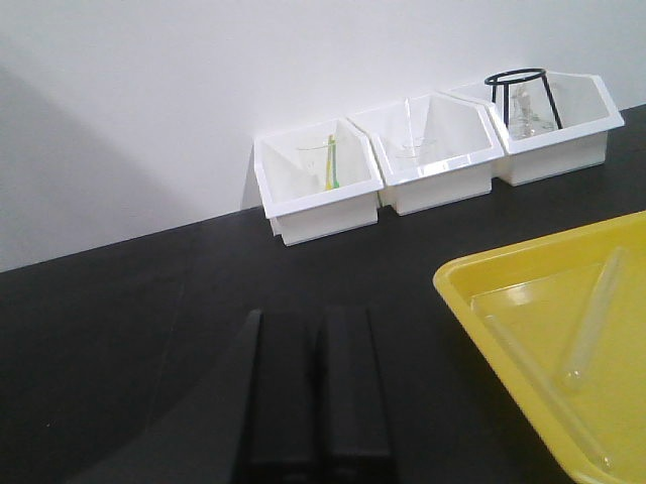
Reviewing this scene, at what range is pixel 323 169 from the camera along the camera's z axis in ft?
2.591

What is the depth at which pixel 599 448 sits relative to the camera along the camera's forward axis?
0.951 feet

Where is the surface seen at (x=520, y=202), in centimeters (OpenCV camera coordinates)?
(25.9, -2.3, 62.5)

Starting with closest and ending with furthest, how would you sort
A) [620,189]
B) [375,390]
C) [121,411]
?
[375,390] → [121,411] → [620,189]

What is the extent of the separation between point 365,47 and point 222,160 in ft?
0.958

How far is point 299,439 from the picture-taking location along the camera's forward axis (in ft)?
0.254

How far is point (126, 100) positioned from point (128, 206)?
0.563ft

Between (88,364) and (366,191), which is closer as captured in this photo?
(88,364)

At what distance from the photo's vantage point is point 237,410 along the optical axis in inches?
3.09

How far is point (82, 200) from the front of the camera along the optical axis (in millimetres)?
813

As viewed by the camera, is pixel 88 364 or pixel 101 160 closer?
pixel 88 364

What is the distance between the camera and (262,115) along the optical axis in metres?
0.805

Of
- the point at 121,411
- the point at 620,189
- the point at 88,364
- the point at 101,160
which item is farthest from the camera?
the point at 101,160

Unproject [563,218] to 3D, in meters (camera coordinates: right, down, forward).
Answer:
(0.280, -0.002, 0.561)

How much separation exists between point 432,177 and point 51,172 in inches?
23.04

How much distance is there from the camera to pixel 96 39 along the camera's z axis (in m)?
0.737

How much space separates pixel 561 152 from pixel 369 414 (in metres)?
0.668

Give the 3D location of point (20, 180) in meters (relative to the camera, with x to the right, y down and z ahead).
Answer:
(-0.459, -0.062, 0.789)

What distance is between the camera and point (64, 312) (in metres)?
0.637

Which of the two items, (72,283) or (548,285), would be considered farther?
(72,283)

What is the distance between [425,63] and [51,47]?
568mm

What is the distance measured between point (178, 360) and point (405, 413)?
0.279 meters

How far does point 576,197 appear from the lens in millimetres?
603
